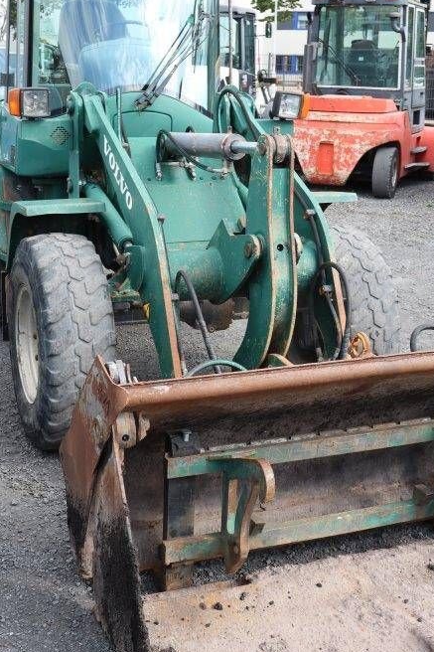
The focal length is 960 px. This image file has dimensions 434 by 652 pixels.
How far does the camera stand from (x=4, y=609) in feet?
11.1

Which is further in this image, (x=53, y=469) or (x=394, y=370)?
(x=53, y=469)

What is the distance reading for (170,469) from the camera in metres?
3.25

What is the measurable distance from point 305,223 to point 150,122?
3.68ft

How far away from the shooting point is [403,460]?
12.6ft

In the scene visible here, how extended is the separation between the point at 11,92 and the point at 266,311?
2.02 metres

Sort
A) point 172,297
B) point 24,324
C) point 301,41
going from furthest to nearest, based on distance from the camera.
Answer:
point 301,41
point 24,324
point 172,297

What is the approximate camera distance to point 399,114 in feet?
42.9

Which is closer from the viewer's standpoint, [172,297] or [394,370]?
[394,370]

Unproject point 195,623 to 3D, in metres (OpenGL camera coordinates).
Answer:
(-0.07, -0.99, -3.18)

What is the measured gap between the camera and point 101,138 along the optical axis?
4.78 metres

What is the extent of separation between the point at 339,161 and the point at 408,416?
939 cm

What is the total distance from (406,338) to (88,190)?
278 centimetres

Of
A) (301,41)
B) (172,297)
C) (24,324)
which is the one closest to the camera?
(172,297)

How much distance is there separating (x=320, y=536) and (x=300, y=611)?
1.07 ft

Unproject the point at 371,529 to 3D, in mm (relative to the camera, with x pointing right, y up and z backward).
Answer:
(614, -806, -3833)

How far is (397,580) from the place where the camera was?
3483mm

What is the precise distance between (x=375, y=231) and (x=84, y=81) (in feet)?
21.2

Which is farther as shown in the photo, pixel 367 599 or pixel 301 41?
pixel 301 41

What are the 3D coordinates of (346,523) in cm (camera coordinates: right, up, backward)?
(48, -73, -356)

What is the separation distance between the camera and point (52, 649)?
315cm

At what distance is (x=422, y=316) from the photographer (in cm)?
749

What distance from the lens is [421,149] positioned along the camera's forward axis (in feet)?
46.1
